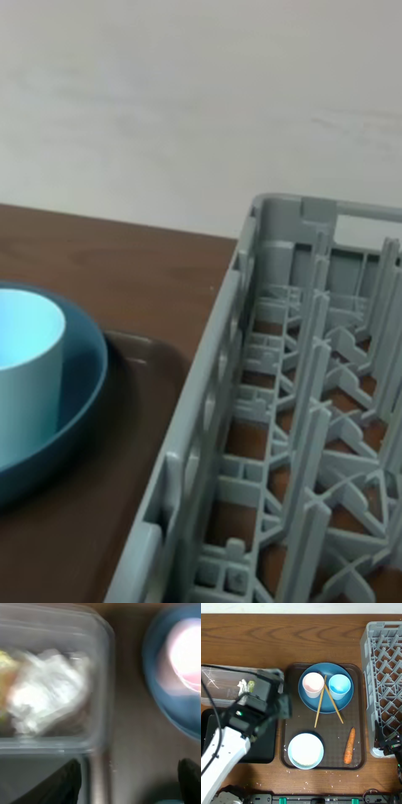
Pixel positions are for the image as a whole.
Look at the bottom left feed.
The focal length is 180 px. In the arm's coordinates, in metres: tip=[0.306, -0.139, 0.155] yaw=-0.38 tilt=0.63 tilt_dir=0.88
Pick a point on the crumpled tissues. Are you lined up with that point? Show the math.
Crumpled tissues: at (48, 694)
Spot straight below the gripper: (102, 744)
Error right in the image ~ -0.069 m
Error up in the image ~ 0.062 m
Image right, in the arm's axes = (cos(yaw), sin(yaw)) = (cos(-0.38), sin(-0.38)) = (0.929, -0.371)
Image up, in the arm's axes = (-sin(yaw), cos(yaw)) = (0.371, 0.929)
Move = error right * image right + error up * image up = -0.069 * (0.929, -0.371) + 0.062 * (0.371, 0.929) = (-0.041, 0.083) m
New position = tip + move = (0.306, -0.139) + (-0.041, 0.083) = (0.265, -0.056) m
Distance to move = sqrt((-0.041)**2 + 0.083**2) = 0.093 m
Lined up (within 0.02 m)? 0.093 >= 0.02, so no
